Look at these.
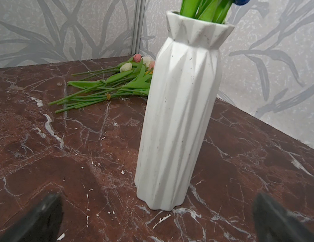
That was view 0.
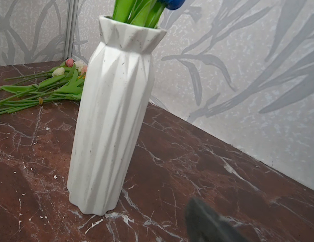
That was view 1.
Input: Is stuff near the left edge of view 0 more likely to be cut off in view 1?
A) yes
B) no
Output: A) yes
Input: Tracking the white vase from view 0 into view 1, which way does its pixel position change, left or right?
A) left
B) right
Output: A) left
